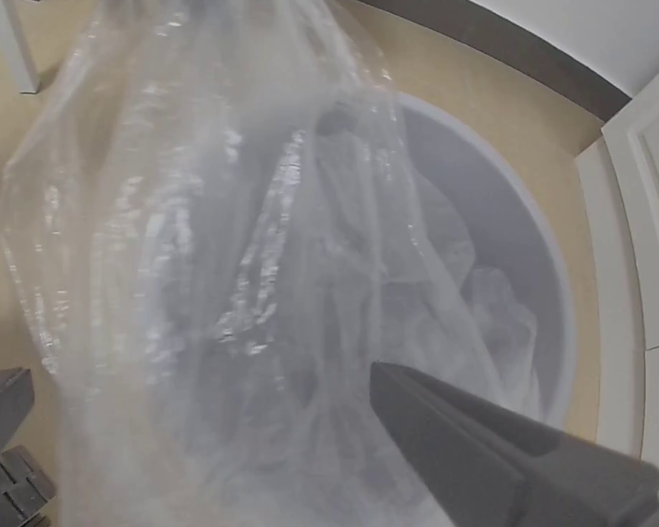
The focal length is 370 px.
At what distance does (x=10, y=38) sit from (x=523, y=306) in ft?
1.82

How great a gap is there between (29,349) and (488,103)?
2.665 feet

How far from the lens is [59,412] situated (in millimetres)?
282

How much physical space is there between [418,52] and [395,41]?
0.05m

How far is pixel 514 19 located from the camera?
0.68m

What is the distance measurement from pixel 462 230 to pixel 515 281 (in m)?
0.05

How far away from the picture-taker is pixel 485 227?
0.25 m

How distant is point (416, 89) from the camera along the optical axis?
61.5 cm

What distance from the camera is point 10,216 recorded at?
0.989ft

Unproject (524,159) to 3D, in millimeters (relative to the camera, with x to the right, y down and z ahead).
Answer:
(357, -166, 652)

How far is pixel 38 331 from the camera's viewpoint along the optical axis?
0.28 metres

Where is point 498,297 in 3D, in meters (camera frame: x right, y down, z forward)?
(0.110, 0.024, 0.249)

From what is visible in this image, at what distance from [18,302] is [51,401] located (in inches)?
4.24

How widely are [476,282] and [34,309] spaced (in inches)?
15.00

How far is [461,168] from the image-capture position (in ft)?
0.80

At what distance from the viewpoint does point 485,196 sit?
0.801 feet

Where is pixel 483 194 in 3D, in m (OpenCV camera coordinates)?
(0.101, -0.041, 0.244)

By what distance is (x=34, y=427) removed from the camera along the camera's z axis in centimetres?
26.8
